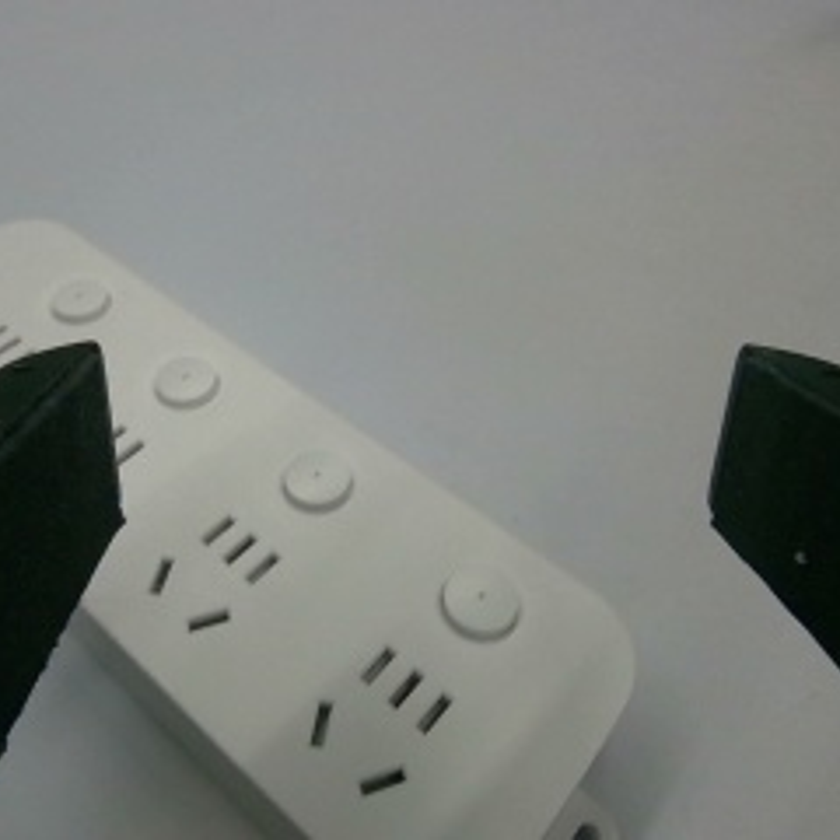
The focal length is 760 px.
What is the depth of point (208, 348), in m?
0.190
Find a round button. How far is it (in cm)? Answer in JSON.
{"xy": [481, 596], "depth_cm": 14.5}
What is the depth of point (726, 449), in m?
0.098
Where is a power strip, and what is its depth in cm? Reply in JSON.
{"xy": [372, 656], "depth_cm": 13.9}
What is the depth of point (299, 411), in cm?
17.7
